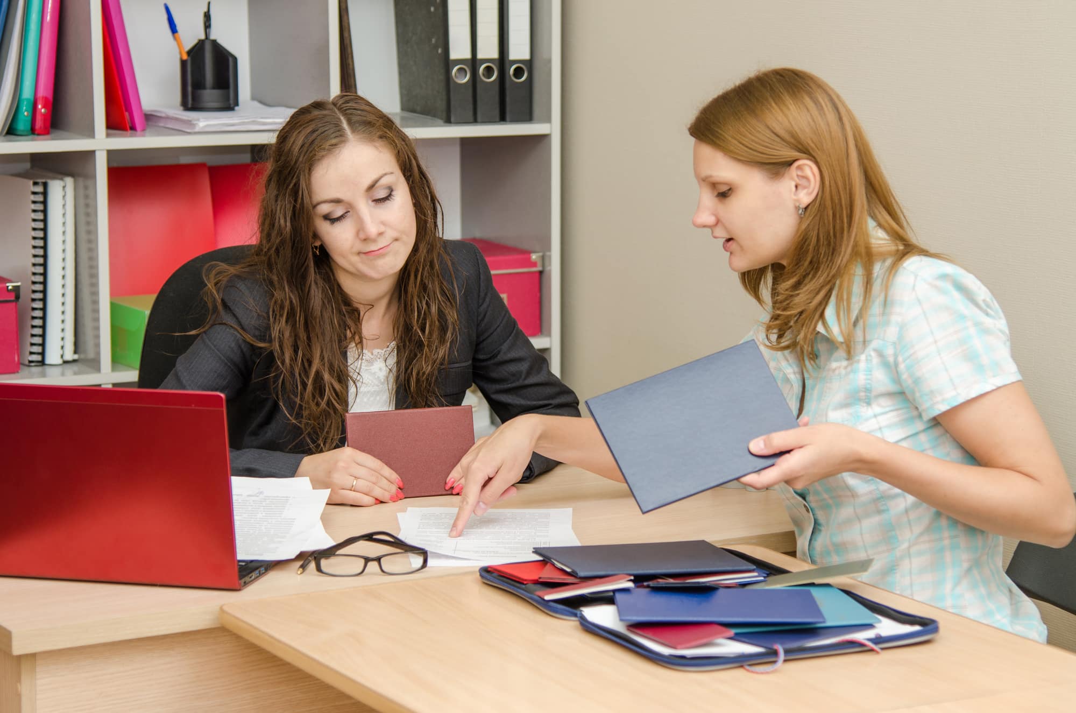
Operator: distance camera the teal notebook near 829,608
Robot: 1.56 m
Operator: distance camera the red folder on shelf near 156,223
Robot: 2.84 m
Operator: distance camera the navy blue folder near 643,559
Robot: 1.68 m
Operator: distance camera the printed document near 485,533
Robot: 1.84 m
Operator: distance camera the point at 309,607
Robot: 1.62 m
Operator: distance camera the point at 619,255
Robot: 2.88 m
